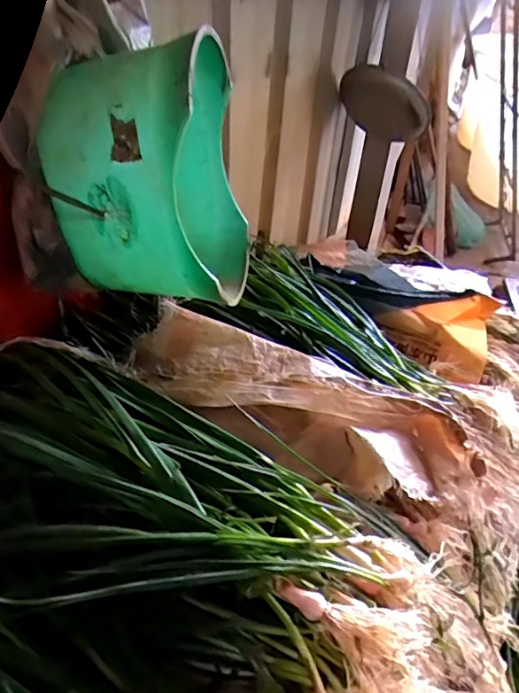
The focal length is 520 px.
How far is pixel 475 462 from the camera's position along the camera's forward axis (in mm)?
615

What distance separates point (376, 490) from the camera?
57.0 cm

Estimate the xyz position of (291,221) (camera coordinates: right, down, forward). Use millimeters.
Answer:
(85, -328, 1368)

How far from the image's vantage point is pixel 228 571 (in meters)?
0.43

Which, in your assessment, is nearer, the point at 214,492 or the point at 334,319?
the point at 214,492

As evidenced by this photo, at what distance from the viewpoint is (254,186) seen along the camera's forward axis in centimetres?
118.6

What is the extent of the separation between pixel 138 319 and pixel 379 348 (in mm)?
362

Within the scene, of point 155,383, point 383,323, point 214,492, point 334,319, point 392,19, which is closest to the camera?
point 214,492

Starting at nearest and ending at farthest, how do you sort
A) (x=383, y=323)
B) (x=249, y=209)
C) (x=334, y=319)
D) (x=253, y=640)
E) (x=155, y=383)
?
1. (x=253, y=640)
2. (x=155, y=383)
3. (x=334, y=319)
4. (x=383, y=323)
5. (x=249, y=209)

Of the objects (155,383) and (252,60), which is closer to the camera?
(155,383)

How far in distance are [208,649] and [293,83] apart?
1110 mm

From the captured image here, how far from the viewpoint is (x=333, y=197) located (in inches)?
60.09

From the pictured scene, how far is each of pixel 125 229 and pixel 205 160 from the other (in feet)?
0.66

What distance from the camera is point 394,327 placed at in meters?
0.99

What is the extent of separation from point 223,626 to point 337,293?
0.63m

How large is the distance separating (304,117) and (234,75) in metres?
0.30

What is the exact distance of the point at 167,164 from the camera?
1.750 feet

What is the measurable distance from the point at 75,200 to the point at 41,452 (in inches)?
10.90

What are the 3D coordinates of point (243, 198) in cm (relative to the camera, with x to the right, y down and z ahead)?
(-3.7, -33.3, 117.2)

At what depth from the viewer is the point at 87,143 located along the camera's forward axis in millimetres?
552

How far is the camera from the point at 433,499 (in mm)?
581

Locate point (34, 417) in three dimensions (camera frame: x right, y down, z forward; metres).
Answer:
(-0.239, 0.076, 0.552)
